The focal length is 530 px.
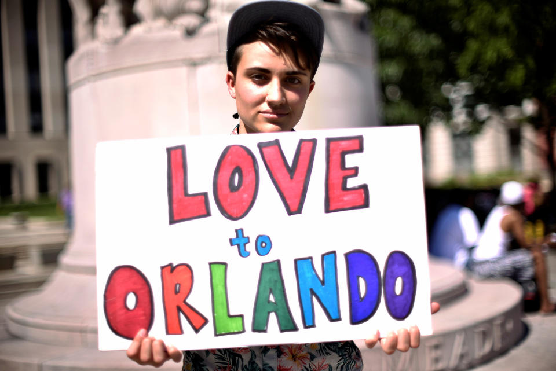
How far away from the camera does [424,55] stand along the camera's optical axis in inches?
508

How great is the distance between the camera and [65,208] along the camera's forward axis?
1828 centimetres

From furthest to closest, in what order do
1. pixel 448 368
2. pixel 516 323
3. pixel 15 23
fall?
pixel 15 23, pixel 516 323, pixel 448 368

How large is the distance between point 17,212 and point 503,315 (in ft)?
112

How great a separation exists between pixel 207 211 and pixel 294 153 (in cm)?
35

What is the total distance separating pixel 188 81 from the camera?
14.2 feet

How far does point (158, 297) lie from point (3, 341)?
10.1 feet

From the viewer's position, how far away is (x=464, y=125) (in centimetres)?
1479

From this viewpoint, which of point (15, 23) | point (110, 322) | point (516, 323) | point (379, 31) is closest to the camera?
point (110, 322)

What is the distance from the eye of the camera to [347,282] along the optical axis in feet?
5.76

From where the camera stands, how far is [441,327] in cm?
395

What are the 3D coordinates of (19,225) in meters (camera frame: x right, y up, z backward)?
(-11.74, -1.82, -24.03)

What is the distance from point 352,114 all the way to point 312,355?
3.37 meters

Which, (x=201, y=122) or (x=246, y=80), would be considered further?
(x=201, y=122)

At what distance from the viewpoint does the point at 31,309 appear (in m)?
4.37

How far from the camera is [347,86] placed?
4.83m

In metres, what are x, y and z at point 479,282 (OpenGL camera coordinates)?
(2.23, -1.07, -5.86)

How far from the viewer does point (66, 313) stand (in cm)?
409

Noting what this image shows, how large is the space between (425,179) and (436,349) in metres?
24.5

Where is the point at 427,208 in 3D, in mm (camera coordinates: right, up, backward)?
(4460, -673, -15734)

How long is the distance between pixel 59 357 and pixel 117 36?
265 cm

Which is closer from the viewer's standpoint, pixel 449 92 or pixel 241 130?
pixel 241 130
